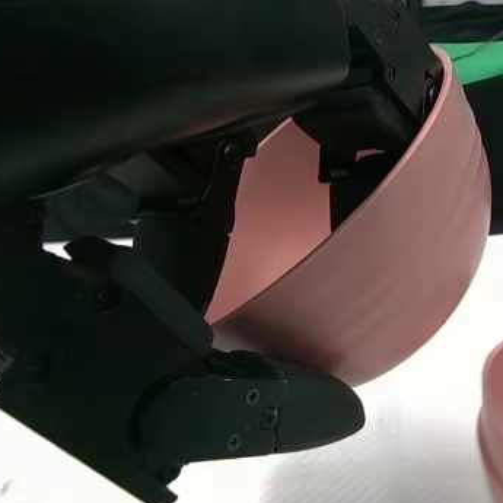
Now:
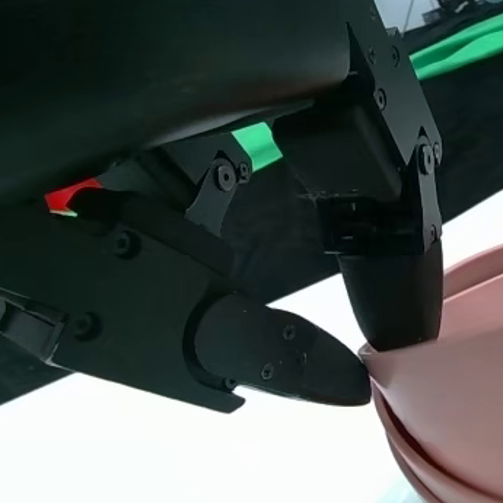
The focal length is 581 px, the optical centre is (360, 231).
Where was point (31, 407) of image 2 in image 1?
hidden
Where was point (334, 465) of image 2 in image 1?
[411, 416]
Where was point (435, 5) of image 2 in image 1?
out of view
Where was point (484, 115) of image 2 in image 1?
out of view
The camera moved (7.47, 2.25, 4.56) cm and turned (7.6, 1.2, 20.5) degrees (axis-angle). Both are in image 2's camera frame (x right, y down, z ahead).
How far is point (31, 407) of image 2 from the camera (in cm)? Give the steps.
Match in image 1: hidden, so can't triangulate
Depth ~ 46.7 cm
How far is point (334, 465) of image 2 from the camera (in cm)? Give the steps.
Match in image 1: (411, 416)
Lens distortion: small
Without the rotation = (411, 416) rotated by (-7.6, -1.2, -20.5) degrees = (480, 473)
Shift in x = 480 - 334 = 146 px
Pixels from centre = 480 - 360 = 120 px
Depth = (focal length * move right - pixels from centre * move ahead) / shift = (581 * 7.47 - 120 * 4.56) / 146 = (4340.07 - 547.2) / 146 = 3792.87 / 146 = 26.0 cm
